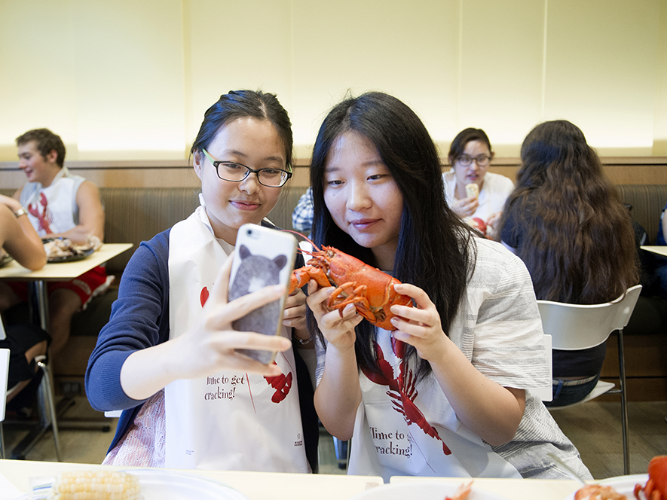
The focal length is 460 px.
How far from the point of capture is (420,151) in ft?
3.81

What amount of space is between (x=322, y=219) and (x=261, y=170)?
222 millimetres

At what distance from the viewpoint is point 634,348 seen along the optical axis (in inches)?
140

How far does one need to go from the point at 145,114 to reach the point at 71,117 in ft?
2.68

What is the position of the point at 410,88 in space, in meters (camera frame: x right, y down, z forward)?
(0.81, -1.71, 4.86)

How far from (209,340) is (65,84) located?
17.0ft

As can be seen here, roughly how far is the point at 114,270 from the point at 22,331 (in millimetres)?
1827

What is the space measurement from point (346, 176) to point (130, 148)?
14.3ft

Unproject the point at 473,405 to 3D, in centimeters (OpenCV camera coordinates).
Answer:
(34, 38, 112)

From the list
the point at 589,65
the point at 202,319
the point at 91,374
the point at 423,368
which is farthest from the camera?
the point at 589,65

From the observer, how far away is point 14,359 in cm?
238

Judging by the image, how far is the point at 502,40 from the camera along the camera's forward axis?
15.6ft

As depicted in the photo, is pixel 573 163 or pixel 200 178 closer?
pixel 200 178

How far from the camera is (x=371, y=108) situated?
115cm

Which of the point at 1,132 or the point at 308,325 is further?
the point at 1,132

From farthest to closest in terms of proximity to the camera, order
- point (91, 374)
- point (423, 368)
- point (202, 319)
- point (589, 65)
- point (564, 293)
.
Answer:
point (589, 65) > point (564, 293) > point (423, 368) > point (91, 374) > point (202, 319)

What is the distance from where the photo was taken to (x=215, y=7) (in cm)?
469

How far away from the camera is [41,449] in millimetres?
2879

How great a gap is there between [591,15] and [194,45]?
161 inches

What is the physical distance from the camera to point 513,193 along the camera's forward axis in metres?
2.54

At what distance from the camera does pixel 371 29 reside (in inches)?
187

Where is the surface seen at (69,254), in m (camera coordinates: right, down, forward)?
(-1.75, 0.03, 3.01)

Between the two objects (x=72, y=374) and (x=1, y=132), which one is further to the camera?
(x=1, y=132)
